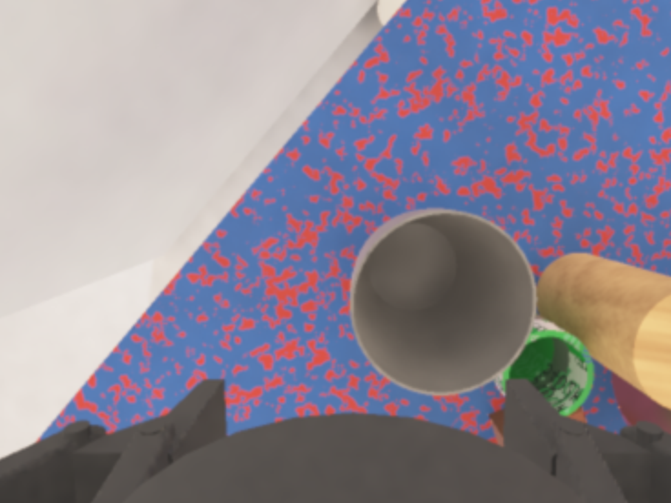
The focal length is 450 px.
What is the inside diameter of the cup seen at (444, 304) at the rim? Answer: 6.5 centimetres.
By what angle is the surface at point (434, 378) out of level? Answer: 89°.
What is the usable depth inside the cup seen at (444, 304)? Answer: 7.5 centimetres.
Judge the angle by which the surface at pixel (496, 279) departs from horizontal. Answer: 84°.
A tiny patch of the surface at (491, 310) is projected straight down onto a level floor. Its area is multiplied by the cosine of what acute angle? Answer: 84°.
